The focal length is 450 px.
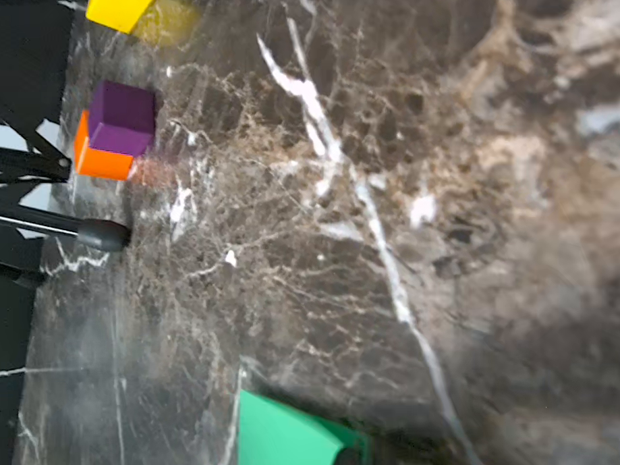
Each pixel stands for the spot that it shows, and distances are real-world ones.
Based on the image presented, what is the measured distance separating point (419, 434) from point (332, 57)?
4.19 inches

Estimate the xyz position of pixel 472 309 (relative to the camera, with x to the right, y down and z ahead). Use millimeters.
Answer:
(37, 16, 99)

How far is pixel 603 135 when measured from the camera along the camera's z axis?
7.8 cm

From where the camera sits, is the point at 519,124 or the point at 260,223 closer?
the point at 519,124

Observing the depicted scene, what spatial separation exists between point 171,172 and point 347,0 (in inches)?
5.75

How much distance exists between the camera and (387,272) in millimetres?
120

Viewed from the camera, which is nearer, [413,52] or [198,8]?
[413,52]

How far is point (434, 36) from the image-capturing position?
0.112 m

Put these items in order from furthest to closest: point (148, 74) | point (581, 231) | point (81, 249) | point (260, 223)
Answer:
point (81, 249) > point (148, 74) > point (260, 223) > point (581, 231)

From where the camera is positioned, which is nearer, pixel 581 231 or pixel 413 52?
pixel 581 231

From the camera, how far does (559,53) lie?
0.282 feet

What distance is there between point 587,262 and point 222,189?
0.153 meters

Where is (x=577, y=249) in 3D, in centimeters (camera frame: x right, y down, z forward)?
(5.1, 0.3, 8.1)

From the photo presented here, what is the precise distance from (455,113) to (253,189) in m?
0.094

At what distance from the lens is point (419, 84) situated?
11.5cm

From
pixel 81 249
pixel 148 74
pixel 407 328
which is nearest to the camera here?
pixel 407 328

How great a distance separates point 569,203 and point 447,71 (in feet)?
0.144

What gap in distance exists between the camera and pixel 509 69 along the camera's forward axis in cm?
9.5

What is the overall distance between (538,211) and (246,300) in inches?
4.64

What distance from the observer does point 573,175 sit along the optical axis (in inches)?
3.25

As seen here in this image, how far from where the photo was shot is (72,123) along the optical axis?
1.592 feet

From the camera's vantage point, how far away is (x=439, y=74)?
0.362 feet

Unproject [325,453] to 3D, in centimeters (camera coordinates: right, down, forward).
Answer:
(0.5, 5.2, 11.9)
